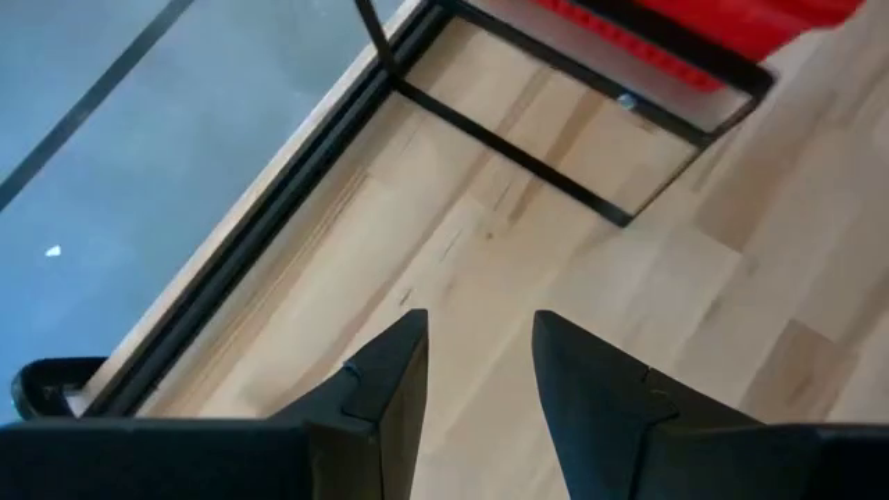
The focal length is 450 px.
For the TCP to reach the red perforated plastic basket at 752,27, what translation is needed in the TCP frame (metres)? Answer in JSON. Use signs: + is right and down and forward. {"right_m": 0.080, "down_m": -0.074, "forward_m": 0.051}
